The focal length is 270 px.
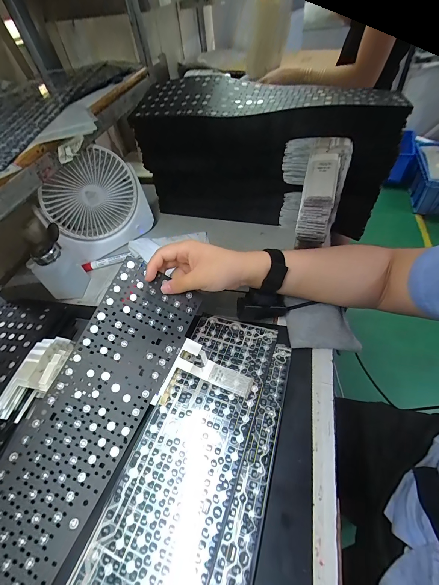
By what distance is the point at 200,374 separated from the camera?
1.183 feet

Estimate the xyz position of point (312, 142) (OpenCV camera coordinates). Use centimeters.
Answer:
(14.2, -22.9, 40.5)

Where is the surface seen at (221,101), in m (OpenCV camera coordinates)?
(0.003, -0.316, 0.439)

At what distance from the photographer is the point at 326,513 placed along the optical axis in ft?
0.878

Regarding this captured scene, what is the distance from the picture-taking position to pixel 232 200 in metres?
0.563

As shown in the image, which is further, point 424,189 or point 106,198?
point 424,189

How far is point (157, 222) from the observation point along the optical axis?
638 mm

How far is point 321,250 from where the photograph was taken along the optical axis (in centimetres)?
39.8

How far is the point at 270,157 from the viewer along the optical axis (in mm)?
446

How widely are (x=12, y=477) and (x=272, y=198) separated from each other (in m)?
0.563

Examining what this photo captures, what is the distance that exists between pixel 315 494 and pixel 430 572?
21.1 cm

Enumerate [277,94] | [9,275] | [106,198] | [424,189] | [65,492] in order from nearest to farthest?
[65,492] < [277,94] < [106,198] < [9,275] < [424,189]

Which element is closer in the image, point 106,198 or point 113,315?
point 113,315

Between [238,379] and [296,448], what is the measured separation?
0.101 metres

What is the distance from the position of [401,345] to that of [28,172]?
1283 millimetres

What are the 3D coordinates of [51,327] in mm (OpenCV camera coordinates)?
(-261, 54, 414)

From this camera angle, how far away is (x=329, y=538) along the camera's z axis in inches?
10.05

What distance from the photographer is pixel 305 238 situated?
0.438m

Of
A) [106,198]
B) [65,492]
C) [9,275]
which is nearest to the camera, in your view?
[65,492]

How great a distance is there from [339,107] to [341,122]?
0.72 inches

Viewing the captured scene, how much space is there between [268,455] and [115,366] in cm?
21.7

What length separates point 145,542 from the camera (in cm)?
26.2

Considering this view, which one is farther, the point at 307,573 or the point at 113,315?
the point at 113,315
